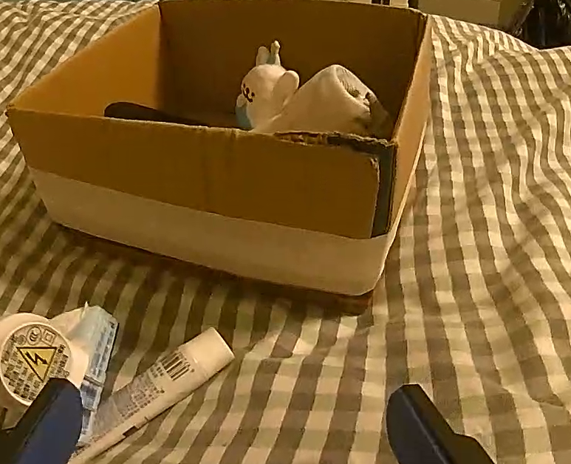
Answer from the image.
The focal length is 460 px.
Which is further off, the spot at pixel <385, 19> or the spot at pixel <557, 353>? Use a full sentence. Of the two, the spot at pixel <385, 19> and the spot at pixel <557, 353>, the farther is the spot at pixel <385, 19>.
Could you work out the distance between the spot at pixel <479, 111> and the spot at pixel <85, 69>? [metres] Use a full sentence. Taking depth into account, the spot at pixel <479, 111> and the spot at pixel <85, 69> are 0.314 m apart.
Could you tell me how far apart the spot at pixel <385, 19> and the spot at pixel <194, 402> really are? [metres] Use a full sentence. The distance separating the spot at pixel <385, 19> and the spot at pixel <194, 402> is roughly 0.278 m.
